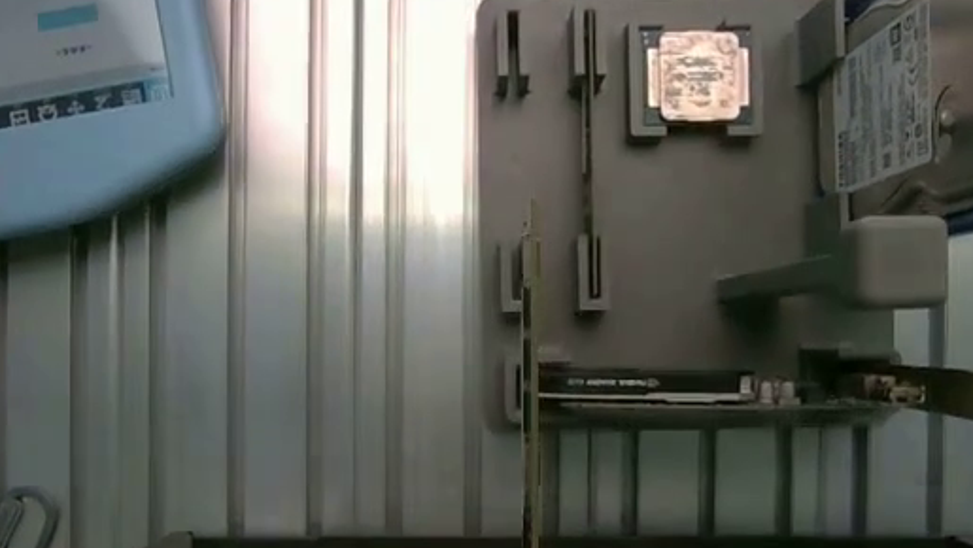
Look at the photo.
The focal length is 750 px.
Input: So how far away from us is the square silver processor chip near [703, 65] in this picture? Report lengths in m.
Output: approx. 0.355 m
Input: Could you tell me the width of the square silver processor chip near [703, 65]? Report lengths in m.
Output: approx. 0.042 m
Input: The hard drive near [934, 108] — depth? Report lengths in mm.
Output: approx. 272 mm
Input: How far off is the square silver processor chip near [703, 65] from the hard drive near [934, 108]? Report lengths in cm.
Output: approx. 11.3 cm
